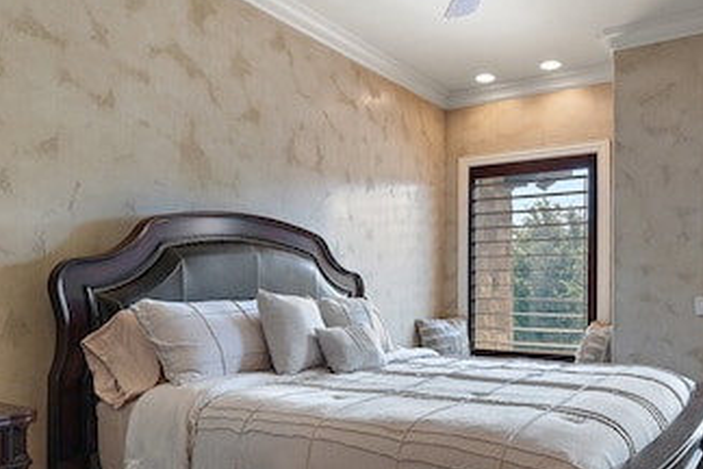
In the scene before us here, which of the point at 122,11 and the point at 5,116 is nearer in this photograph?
the point at 5,116

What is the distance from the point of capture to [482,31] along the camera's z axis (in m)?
4.29

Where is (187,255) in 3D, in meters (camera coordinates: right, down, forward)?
(-0.78, 0.12, 3.09)

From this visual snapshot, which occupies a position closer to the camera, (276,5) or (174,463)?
(174,463)

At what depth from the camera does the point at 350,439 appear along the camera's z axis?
1.71 metres

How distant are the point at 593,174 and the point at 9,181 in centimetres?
387

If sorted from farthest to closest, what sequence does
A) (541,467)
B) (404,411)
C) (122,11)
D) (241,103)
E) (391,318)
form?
(391,318)
(241,103)
(122,11)
(404,411)
(541,467)

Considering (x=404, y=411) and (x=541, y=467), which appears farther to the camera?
(x=404, y=411)

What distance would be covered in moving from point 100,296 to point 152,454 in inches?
32.5

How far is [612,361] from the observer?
404 centimetres

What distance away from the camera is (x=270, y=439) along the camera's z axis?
189 cm

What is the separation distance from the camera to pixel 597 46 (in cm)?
445

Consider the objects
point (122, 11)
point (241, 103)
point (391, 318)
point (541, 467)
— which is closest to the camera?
point (541, 467)

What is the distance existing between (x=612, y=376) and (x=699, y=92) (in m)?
2.46

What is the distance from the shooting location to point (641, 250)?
4003 mm

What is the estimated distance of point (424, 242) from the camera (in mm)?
5223

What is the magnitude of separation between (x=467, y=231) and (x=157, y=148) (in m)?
2.92

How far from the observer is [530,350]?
4.88 meters

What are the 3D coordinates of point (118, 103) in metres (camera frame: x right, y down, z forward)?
(-1.06, -0.58, 3.09)

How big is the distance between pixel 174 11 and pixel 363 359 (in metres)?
2.00

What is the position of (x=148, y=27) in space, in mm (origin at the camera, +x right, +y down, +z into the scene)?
(-957, -975, 3259)

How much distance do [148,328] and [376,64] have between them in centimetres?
296

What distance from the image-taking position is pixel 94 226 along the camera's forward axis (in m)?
2.94
